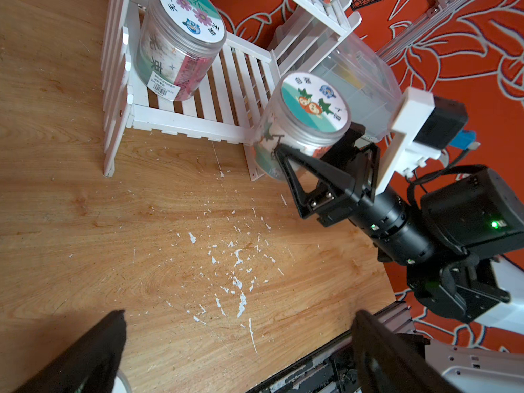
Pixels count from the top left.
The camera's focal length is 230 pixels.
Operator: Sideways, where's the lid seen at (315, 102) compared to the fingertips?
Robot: right by 0.089 metres
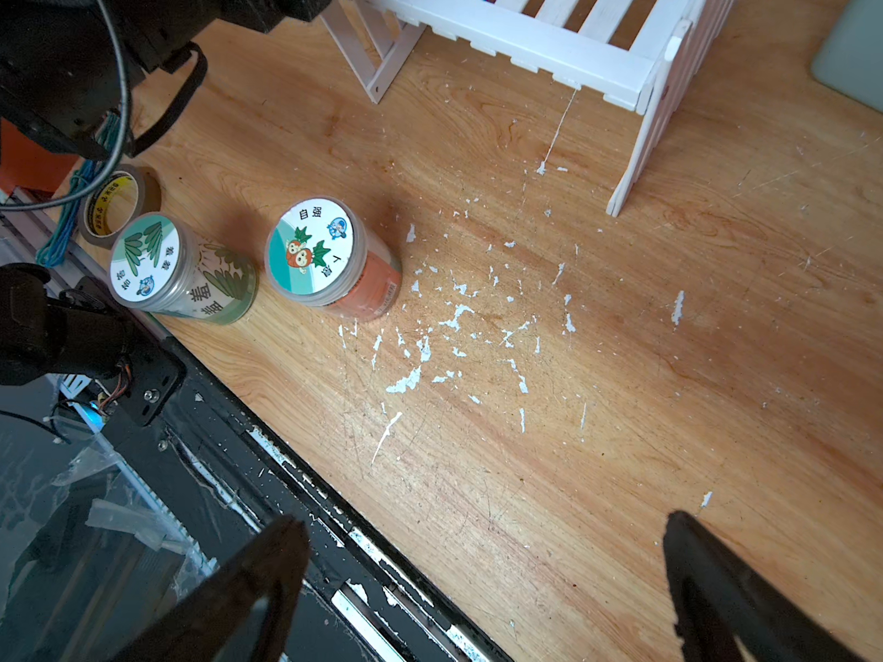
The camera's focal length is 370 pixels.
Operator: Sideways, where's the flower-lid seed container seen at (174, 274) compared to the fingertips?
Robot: left by 0.267 metres
